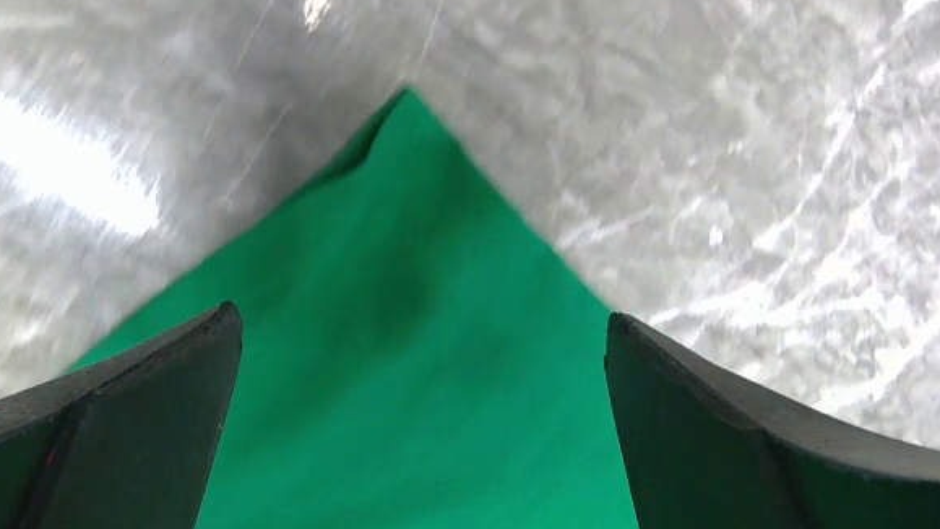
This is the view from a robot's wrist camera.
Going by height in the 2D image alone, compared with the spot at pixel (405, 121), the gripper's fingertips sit lower.
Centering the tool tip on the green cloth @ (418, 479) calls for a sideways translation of 0.5 cm left.
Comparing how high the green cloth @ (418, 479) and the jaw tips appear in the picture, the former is lower.
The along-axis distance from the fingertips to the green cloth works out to 0.9 cm.
